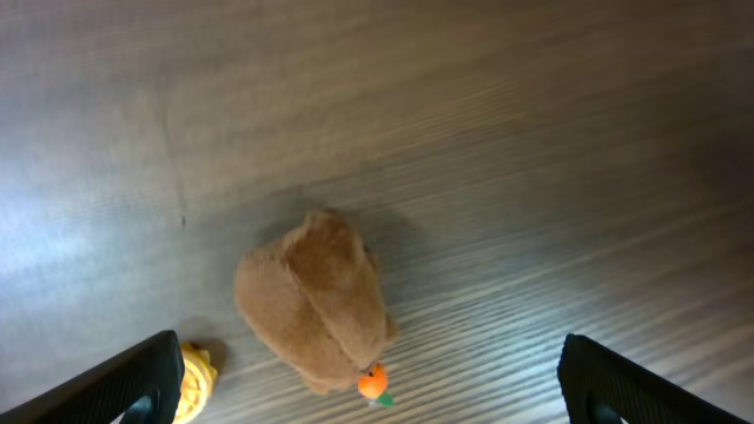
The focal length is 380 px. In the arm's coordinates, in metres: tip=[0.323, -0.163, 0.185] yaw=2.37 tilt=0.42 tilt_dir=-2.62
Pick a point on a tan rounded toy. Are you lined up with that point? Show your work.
Tan rounded toy: pixel (310, 302)
Going straight down, the gripper lands at: (347, 265)
Gap right in the image ≈ -0.021 m
Gap up in the image ≈ -0.017 m
Image right, in the arm's axes = (cos(yaw), sin(yaw)) = (cos(2.37), sin(2.37)) = (-0.717, 0.697)
Image up, in the arm's axes = (-sin(yaw), cos(yaw)) = (-0.697, -0.717)
Move = gap right × image right + gap up × image up = -0.021 × (-0.717, 0.697) + (-0.017) × (-0.697, -0.717) = (0.027, -0.002) m
Goal = tip + move = (0.323, -0.163) + (0.027, -0.002) = (0.350, -0.165) m
Length of the move = √(0.027² + (-0.002)²) = 0.027 m
Lined up (within 0.02 m)? 0.027 ≥ 0.02, so no
